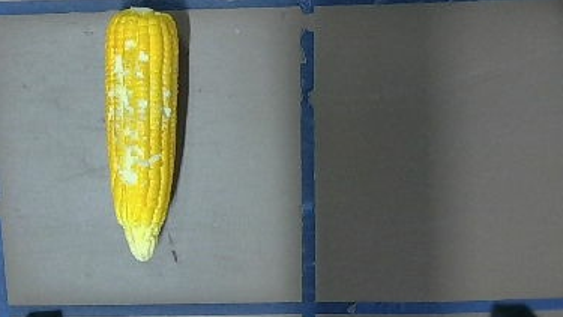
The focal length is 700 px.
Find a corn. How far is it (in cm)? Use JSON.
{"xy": [141, 35], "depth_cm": 45.6}
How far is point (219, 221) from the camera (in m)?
0.53
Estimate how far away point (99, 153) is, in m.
0.52
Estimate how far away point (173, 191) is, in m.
0.52
